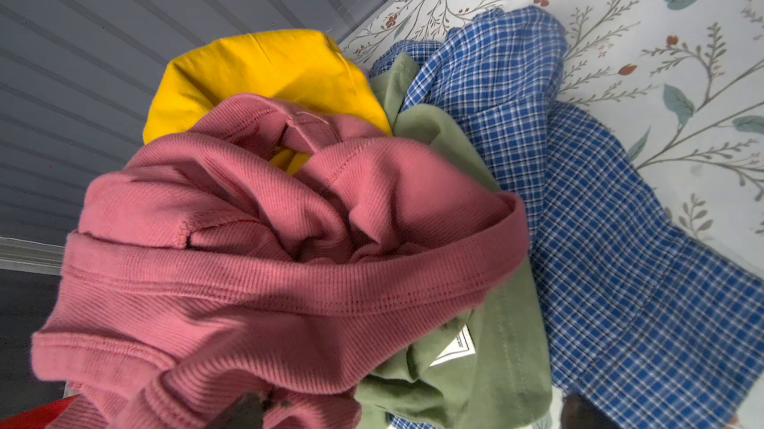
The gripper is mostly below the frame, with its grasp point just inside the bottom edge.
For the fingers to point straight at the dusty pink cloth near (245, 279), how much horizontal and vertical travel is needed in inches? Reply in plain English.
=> Go 2.7 inches to the left and 0.7 inches up.
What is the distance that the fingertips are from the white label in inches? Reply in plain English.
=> approx 3.8 inches
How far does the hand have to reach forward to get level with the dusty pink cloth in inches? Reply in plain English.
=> 1.7 inches.
